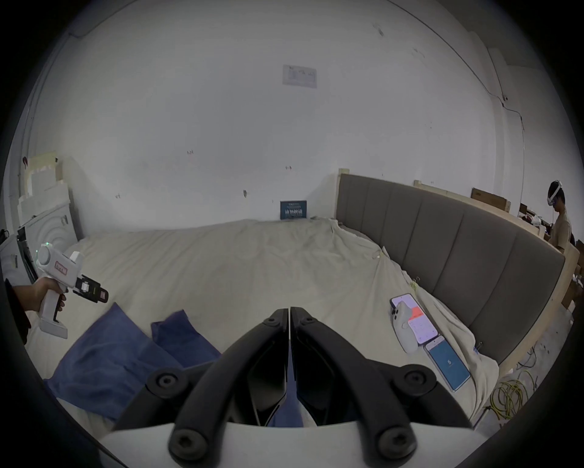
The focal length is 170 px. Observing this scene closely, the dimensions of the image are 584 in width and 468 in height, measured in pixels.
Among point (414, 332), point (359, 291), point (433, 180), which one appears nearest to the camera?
point (414, 332)

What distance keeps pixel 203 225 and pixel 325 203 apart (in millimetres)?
835

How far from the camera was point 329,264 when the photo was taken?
590 mm

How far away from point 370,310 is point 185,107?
4.340 feet

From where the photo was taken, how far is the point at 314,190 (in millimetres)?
1114

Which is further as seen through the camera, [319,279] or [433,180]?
[433,180]

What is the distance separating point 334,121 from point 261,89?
0.51 meters

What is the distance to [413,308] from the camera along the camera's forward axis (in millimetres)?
366

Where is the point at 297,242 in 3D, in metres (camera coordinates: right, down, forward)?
(0.025, 0.033, 0.756)

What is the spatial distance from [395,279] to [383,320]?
0.17 metres

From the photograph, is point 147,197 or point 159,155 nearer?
point 159,155

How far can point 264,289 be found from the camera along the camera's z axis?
1.568 feet

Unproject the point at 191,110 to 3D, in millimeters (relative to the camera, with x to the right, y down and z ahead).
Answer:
(-605, -743, 745)

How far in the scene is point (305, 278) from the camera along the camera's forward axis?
1.723 ft

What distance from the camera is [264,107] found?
2.776 ft

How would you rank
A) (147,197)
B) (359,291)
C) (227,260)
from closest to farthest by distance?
(359,291) → (227,260) → (147,197)

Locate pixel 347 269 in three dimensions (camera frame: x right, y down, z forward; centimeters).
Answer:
(18.6, 11.8, 55.7)

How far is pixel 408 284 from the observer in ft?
1.46

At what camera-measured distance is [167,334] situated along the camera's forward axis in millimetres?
271

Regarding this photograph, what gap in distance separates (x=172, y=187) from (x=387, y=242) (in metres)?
1.20

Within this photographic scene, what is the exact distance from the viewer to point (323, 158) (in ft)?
3.42

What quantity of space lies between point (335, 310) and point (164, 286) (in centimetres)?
51.9

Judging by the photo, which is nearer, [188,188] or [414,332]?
[414,332]
